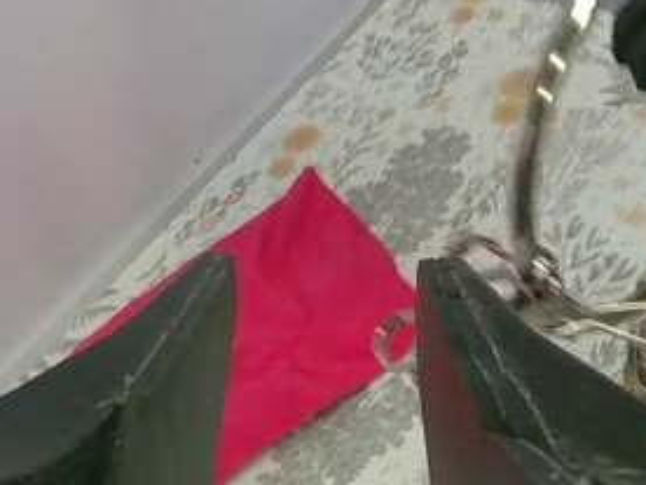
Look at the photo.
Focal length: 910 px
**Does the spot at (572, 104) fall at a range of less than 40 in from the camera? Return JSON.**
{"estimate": true}

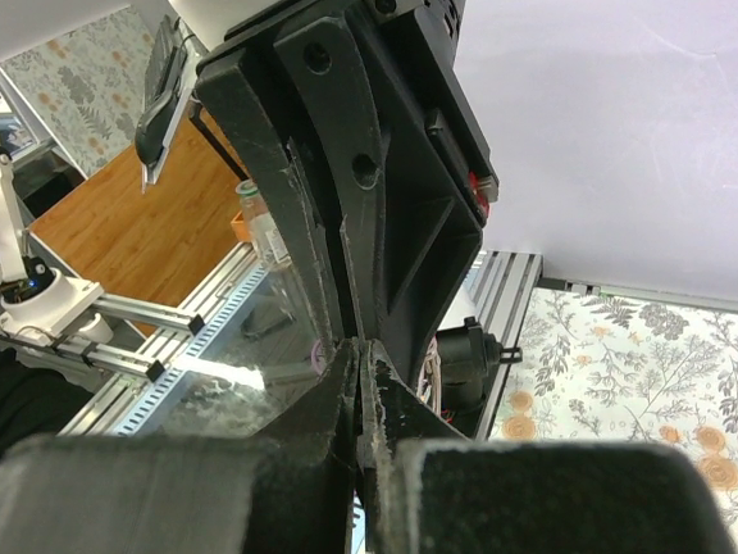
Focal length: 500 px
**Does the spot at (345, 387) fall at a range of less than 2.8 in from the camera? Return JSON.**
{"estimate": false}

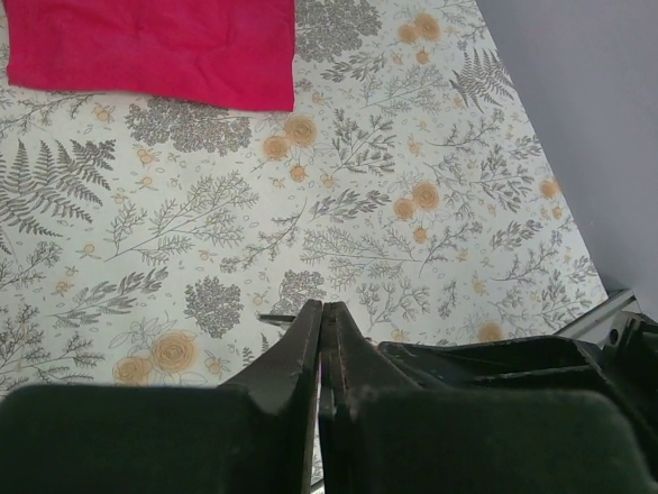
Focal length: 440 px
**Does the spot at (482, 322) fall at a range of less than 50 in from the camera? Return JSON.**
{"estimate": true}

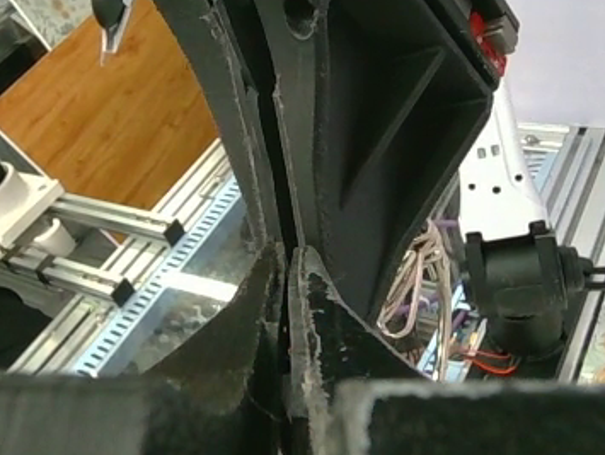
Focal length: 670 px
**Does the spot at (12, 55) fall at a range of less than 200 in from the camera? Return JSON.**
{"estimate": true}

